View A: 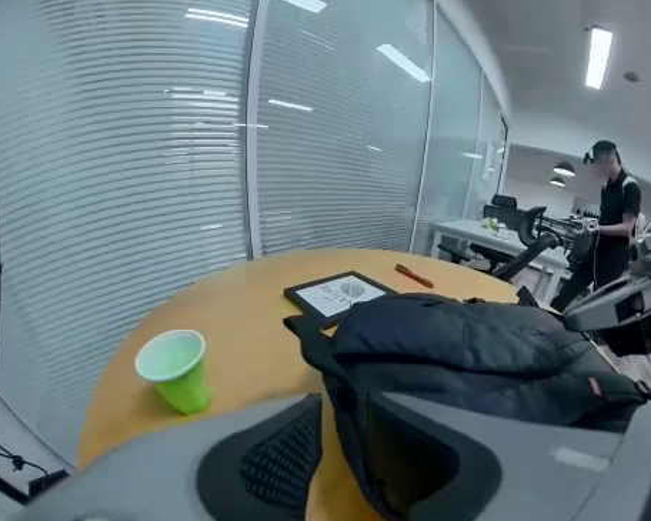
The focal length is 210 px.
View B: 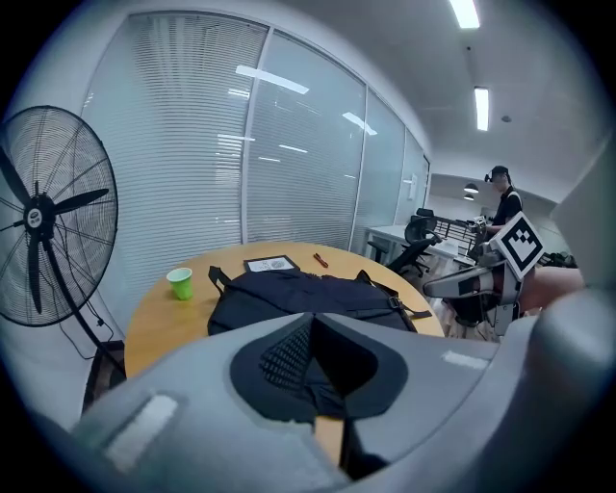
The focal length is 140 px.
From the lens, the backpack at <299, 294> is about 35 centimetres away.
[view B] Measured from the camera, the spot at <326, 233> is 133 centimetres away.
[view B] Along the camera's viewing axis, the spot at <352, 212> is 146 centimetres out.
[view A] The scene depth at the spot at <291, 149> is 73 centimetres.
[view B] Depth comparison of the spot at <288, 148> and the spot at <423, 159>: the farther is the spot at <423, 159>.
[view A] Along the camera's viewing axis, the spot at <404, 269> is 60 centimetres out.
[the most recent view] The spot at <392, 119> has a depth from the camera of 143 centimetres.
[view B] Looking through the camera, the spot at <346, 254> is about 82 centimetres away.
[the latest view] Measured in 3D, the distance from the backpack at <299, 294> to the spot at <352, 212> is 129 centimetres.
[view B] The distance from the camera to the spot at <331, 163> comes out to 112 centimetres.
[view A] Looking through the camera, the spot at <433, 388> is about 16 centimetres away.
